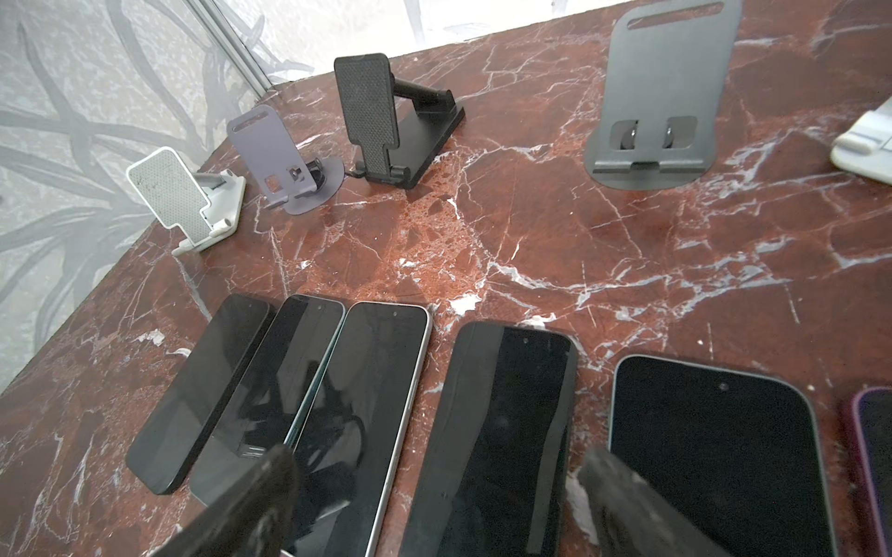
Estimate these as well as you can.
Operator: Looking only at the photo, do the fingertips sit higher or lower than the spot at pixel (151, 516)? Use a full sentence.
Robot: The fingertips are higher in the photo.
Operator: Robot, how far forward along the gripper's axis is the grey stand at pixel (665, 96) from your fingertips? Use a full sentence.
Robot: Moving straight along its axis, the tool tip reaches the level of the grey stand at pixel (665, 96) after 143 mm.
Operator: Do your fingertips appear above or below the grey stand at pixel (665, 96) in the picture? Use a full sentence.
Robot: The fingertips appear below the grey stand at pixel (665, 96) in the picture.
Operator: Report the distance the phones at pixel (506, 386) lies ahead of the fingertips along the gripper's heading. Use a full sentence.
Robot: The approach-axis offset between the TCP and the phones at pixel (506, 386) is 72 mm.
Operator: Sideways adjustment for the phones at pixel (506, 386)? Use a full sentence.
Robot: The TCP must translate sideways to align with the phones at pixel (506, 386), by 43 mm to the right.
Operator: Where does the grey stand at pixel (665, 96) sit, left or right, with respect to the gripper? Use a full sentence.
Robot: Relative to the gripper, the grey stand at pixel (665, 96) is on the right.
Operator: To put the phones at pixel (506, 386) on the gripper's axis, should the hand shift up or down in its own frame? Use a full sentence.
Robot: For pointing at the phones at pixel (506, 386), the required vertical shift in gripper coordinates is down.
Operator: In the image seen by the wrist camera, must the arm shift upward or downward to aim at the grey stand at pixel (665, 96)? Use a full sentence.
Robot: In image space, the end effector points at the grey stand at pixel (665, 96) after moving up.
